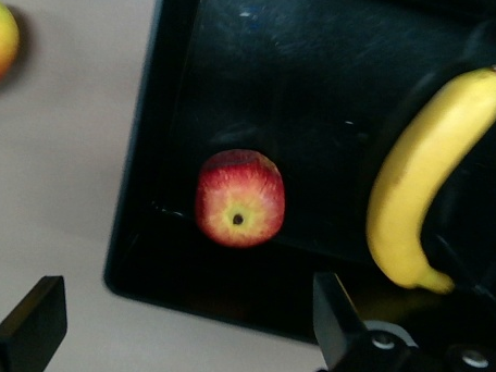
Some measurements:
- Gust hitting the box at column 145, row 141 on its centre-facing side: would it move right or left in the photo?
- Left
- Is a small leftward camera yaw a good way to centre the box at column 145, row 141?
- Yes
